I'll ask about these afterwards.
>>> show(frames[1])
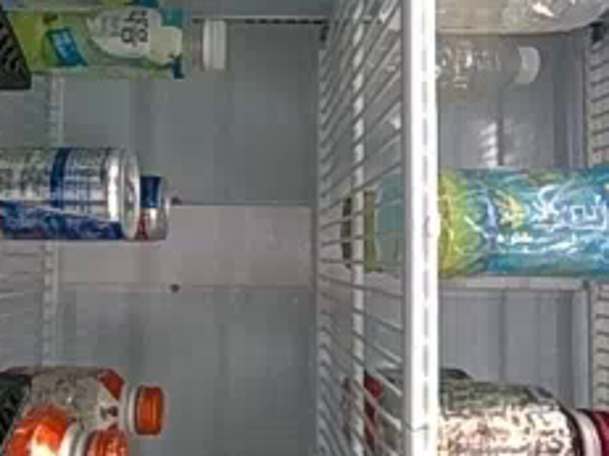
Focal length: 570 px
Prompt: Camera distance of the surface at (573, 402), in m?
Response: 0.639 m

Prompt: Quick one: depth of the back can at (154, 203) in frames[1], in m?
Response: 0.424 m

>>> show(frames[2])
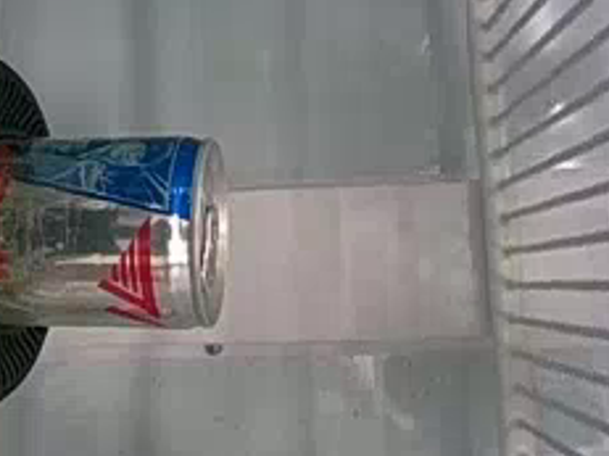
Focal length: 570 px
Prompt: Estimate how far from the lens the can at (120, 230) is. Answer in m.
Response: 0.132 m

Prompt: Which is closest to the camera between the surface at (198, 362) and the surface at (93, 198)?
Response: the surface at (93, 198)

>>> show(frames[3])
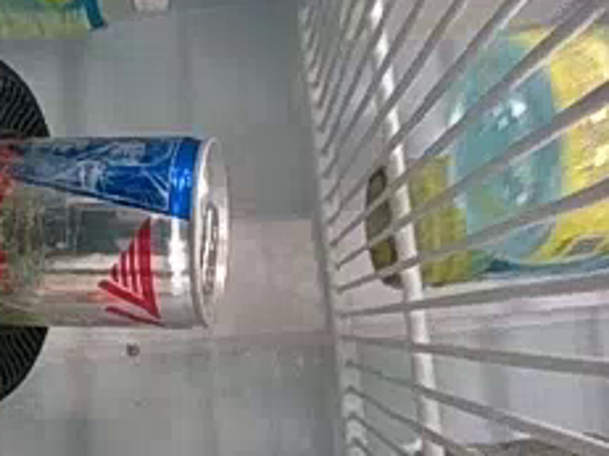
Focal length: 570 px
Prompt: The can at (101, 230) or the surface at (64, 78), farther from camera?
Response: the surface at (64, 78)

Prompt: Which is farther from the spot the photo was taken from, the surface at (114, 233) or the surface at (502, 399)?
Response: the surface at (502, 399)

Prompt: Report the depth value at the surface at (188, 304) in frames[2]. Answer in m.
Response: 0.135 m

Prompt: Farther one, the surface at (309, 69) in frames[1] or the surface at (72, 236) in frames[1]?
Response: the surface at (309, 69) in frames[1]

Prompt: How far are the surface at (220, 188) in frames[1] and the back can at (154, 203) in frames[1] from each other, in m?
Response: 0.180 m

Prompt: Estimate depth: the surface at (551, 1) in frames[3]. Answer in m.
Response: 0.329 m

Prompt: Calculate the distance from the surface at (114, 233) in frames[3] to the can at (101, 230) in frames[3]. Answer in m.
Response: 0.003 m

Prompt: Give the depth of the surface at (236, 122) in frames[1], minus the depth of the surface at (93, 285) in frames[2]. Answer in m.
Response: 0.472 m

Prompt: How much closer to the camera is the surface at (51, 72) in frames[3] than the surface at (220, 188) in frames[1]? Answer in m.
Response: 0.165 m

